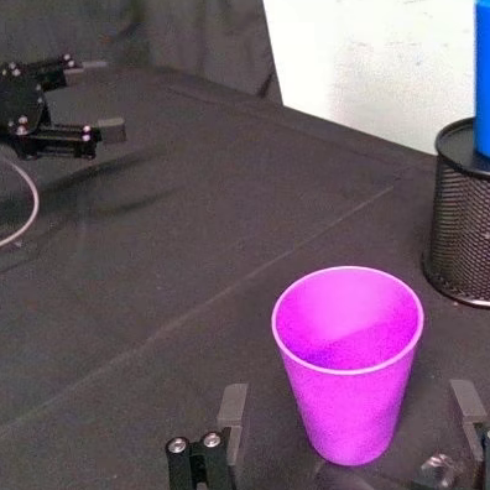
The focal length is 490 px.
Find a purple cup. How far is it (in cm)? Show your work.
Position in the image: (348, 323)
Edges: (312, 445), (362, 267)
Apparent size = √((362 - 312)² + (445 - 267)²) = 185 px
Actual size ≈ 8.8 cm
Distance from the camera = focal length · actual size / apparent size = 490 · 8.8 / 185 = 23.3 cm
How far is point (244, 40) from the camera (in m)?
0.89
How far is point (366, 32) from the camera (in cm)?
84.6
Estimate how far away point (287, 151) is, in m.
0.53
